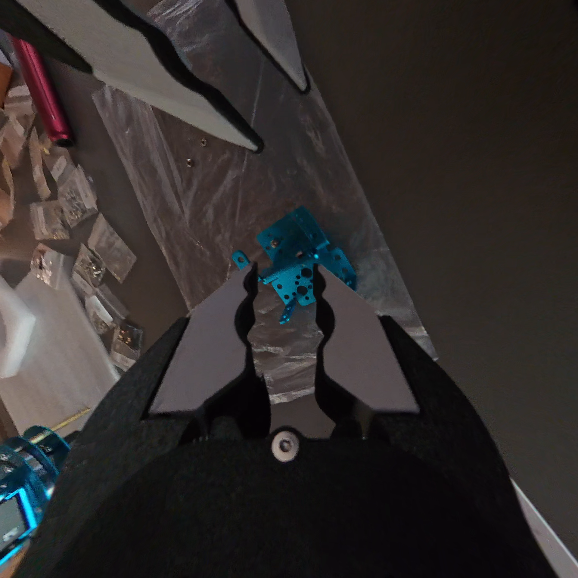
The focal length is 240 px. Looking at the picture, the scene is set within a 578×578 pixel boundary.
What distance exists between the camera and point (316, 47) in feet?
0.50

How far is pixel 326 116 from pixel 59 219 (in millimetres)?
293

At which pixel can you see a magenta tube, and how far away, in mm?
(40, 90), 216 mm

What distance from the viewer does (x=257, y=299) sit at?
19.8 centimetres

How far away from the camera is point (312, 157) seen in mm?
164

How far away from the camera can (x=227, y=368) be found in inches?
2.87

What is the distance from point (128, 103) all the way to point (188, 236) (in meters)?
0.12

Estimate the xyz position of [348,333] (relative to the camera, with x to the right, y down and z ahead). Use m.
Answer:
(0.021, 0.016, 0.086)

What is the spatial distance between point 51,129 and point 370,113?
27.5 centimetres

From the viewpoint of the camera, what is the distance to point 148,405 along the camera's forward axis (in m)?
0.06

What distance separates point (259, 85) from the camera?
0.550ft

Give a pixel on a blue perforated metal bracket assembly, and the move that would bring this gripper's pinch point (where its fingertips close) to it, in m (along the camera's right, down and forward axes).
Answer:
(290,250), offset (0.001, -0.011, 0.009)

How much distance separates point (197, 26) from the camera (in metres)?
0.17

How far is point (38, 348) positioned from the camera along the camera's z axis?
315 mm

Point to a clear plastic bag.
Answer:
[203, 203]

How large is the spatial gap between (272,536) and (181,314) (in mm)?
213

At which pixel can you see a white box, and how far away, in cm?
(47, 344), 30.6 cm

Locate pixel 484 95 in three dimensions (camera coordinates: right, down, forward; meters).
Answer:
(0.104, -0.104, 0.130)

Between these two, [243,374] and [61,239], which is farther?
[61,239]

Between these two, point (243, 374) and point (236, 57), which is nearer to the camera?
point (243, 374)

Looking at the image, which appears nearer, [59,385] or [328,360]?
[328,360]
